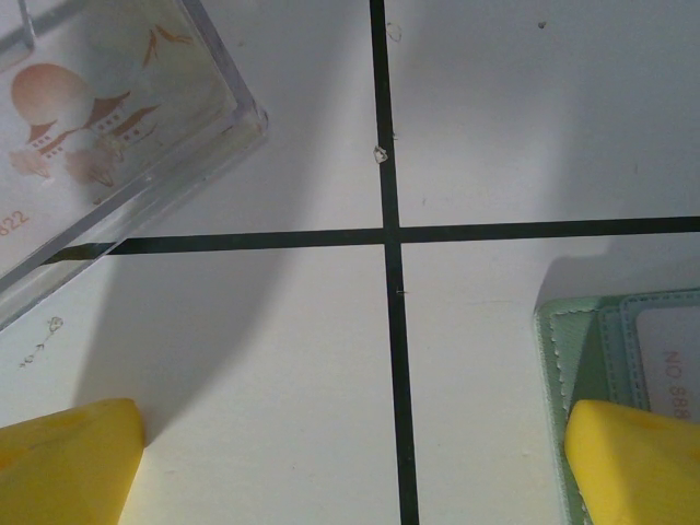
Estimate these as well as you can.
**With respect to the gripper, is the white card at (667, 330) located on the left or on the right?**
Right

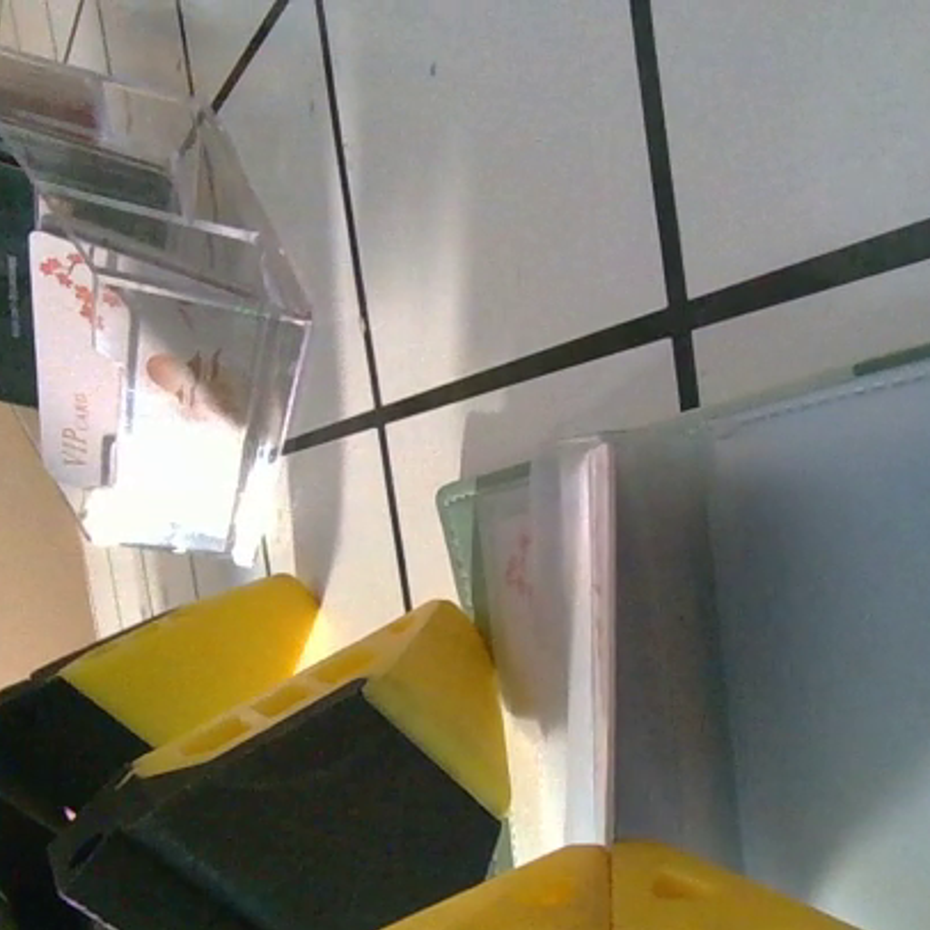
**With respect to the gripper, is the card at (81, 376) located on the left or on the right?**
Left

